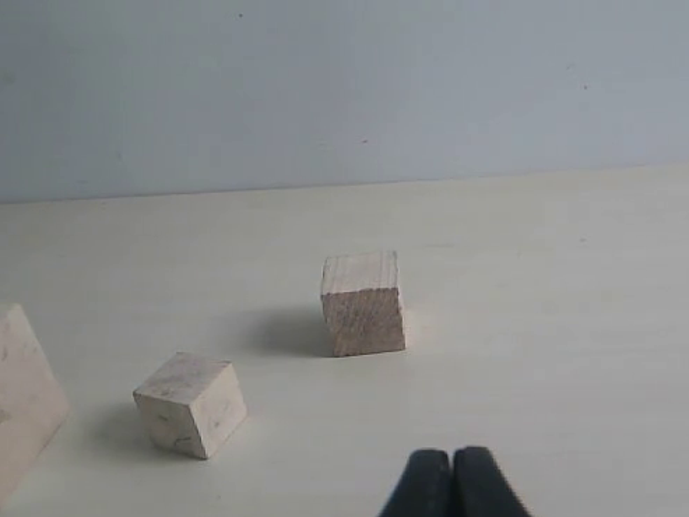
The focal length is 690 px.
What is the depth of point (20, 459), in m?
0.386
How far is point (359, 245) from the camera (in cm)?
58.8
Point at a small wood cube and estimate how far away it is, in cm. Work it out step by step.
Pixel: (190, 404)
Endpoints: (154, 441), (232, 367)
Apparent span = √((232 - 154)² + (441 - 367)²) = 108 px
Actual span ≈ 6.0 cm
Distance = focal length × actual span / apparent span = 690 × 6.0 / 108 = 38.3 cm
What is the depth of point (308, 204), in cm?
66.7
